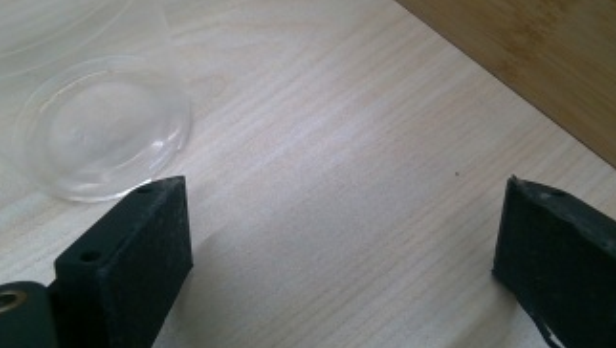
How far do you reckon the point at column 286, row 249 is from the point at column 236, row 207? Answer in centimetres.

1.8

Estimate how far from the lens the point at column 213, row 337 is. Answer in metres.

0.095

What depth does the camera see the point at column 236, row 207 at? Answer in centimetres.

11.1

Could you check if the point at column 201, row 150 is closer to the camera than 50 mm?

no

